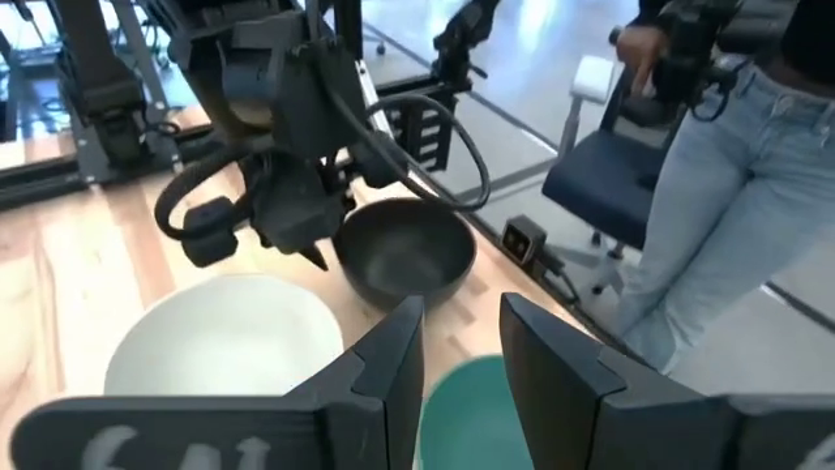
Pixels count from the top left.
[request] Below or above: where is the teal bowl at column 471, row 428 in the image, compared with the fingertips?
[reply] In the image, the teal bowl at column 471, row 428 is below the fingertips.
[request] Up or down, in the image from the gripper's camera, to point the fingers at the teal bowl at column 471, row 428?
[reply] Down.
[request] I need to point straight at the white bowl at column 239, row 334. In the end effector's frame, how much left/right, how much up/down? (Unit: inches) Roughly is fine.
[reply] The alignment correction needed for the white bowl at column 239, row 334 in the gripper frame is 6 inches left and 5 inches down.
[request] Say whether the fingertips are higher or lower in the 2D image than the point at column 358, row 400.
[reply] The fingertips are higher in the 2D image.
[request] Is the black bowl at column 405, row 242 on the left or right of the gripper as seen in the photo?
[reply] Left.
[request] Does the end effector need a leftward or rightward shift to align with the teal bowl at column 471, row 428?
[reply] Right.
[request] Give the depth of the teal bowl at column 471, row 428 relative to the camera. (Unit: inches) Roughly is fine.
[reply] 15 inches.
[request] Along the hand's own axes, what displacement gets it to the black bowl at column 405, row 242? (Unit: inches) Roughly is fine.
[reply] 1 inch left, 5 inches down and 15 inches forward.
